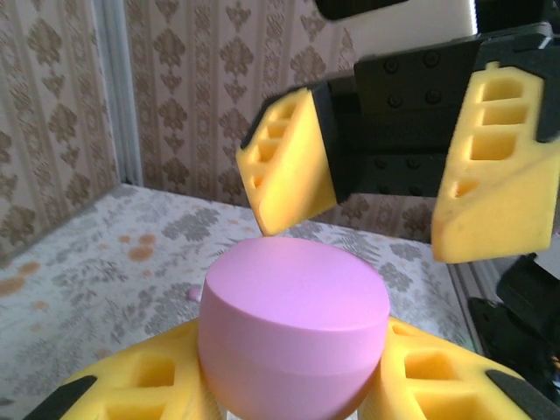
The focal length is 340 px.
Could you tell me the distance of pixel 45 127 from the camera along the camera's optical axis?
0.591 m

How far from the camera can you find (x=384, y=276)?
58.9 centimetres

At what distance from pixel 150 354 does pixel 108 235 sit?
61.1 centimetres

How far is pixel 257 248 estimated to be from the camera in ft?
0.276

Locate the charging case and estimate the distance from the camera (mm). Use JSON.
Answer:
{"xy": [293, 328], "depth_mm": 54}

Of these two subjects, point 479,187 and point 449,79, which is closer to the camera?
point 479,187

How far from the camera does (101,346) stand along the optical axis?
417mm

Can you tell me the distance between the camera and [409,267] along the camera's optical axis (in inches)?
24.33

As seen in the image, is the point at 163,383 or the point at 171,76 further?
the point at 171,76

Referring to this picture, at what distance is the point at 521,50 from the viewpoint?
0.108 metres

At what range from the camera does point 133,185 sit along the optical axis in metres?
0.828

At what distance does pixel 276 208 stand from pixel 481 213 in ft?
0.221

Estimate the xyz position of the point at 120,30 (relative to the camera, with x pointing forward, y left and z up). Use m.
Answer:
(0.669, 0.322, 0.357)

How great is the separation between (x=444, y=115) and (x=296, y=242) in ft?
0.317

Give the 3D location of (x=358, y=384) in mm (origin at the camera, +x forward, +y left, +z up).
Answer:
(61, -14, -32)

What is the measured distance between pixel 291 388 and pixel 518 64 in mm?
114

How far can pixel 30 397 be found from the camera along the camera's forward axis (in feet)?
1.172
